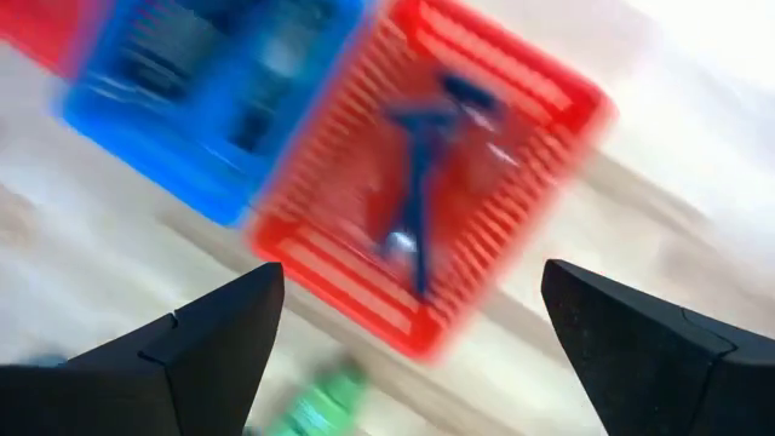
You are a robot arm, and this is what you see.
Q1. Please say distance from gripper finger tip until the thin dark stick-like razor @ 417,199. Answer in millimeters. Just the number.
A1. 133

